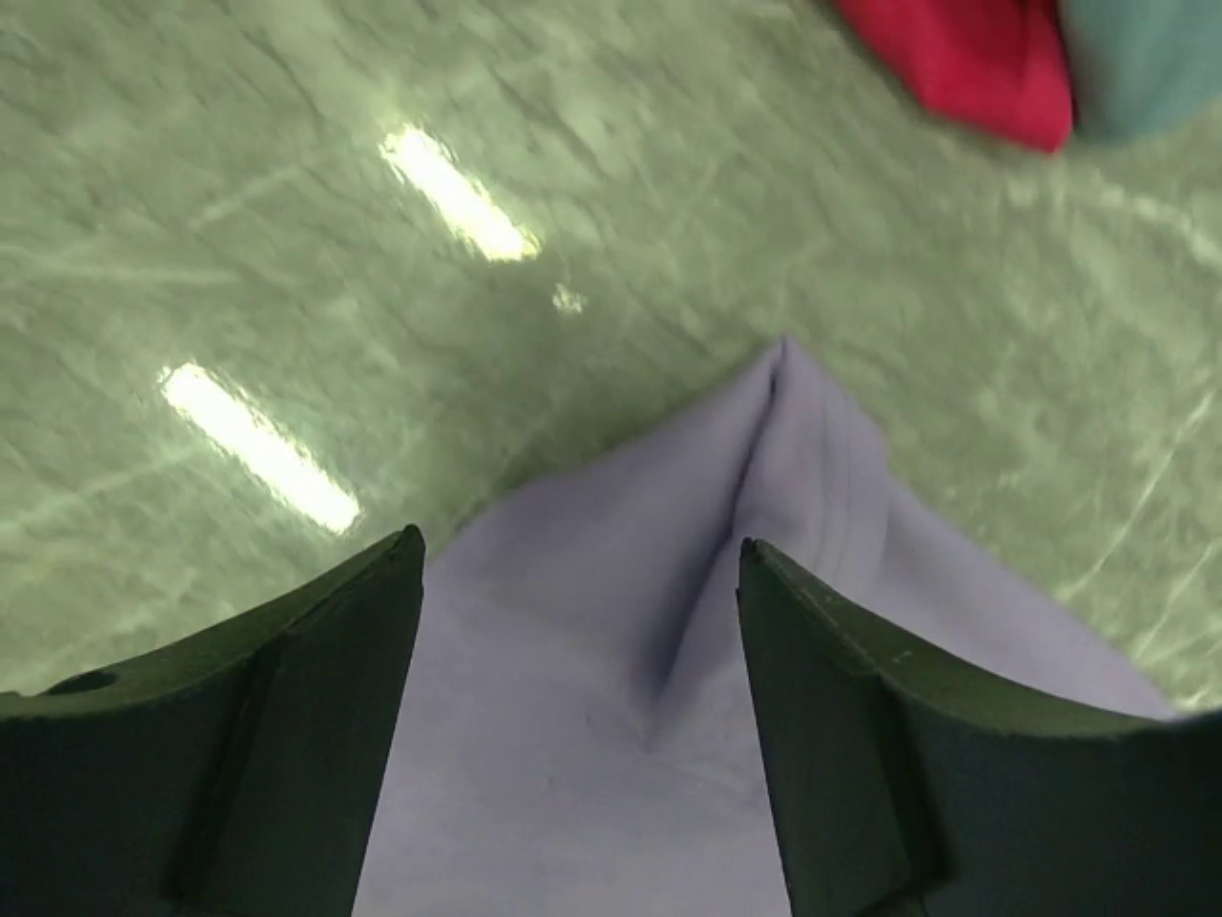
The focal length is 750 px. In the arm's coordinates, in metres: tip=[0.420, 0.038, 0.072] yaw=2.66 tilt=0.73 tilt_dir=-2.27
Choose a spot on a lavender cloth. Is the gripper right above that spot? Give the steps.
Lavender cloth: at (575, 772)
Spot straight below the gripper: (548, 490)
Gap right in the image ≈ 0.009 m
Gap up in the image ≈ -0.088 m
Image right, in the arm's axes = (cos(yaw), sin(yaw)) = (cos(2.66), sin(2.66)) = (-0.886, 0.463)
Image up, in the arm's axes = (-sin(yaw), cos(yaw)) = (-0.463, -0.886)
Move = gap right * image right + gap up * image up = 0.009 * (-0.886, 0.463) + (-0.088) * (-0.463, -0.886) = (0.033, 0.082) m
Target = tip + move = (0.420, 0.038) + (0.033, 0.082) = (0.453, 0.120) m
Distance to move = sqrt(0.033^2 + 0.082^2) = 0.088 m
Lined up (within 0.02 m)? 0.088 >= 0.02, so no
